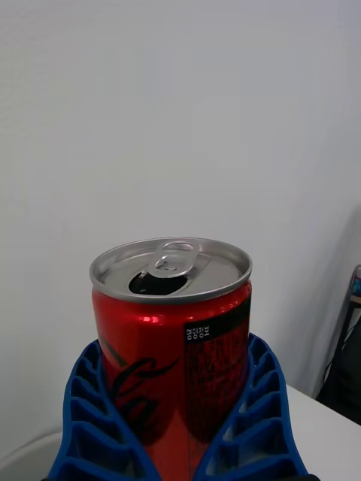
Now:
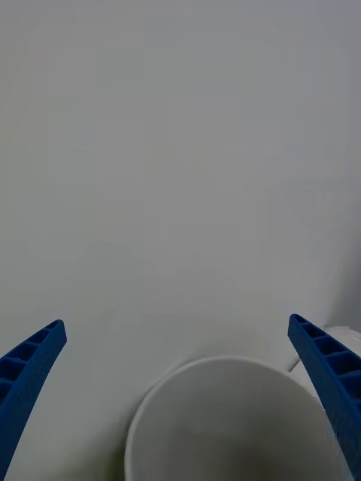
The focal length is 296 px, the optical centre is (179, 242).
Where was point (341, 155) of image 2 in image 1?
[280, 182]
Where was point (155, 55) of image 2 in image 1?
out of view
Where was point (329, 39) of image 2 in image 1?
[279, 40]
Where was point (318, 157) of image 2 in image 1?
[255, 176]
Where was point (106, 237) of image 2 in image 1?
out of view
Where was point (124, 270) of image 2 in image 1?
out of view
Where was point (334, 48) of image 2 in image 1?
[283, 54]
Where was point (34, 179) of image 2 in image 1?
out of view
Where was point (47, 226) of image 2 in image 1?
out of view
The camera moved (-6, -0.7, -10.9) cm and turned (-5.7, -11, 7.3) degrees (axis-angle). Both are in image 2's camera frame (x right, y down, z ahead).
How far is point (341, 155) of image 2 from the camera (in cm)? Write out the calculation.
Match in image 1: (280, 182)
Lens distortion: small
Without the rotation = (280, 182) rotated by (5.7, 11, -7.3) degrees = (341, 126)
Disparity in y = 126 - 155 = -29 px
Pixels from centre = 126 - 242 = -116 px
Depth = (focal length * move down - pixels from centre * move ahead) / disparity = (296 * (-0.7) - (-116) * (-10.9)) / (-29) = (-207.2 - 1264.4) / (-29) = -1471.6 / (-29) = 50.7 cm
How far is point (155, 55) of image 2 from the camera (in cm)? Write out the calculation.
Match in image 1: out of view, so can't triangulate
Depth ≈ 23.6 cm
